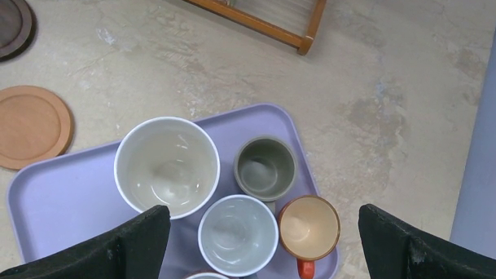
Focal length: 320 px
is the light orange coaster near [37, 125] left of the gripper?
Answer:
yep
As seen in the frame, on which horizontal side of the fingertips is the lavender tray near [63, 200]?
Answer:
left
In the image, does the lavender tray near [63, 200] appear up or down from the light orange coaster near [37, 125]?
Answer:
down
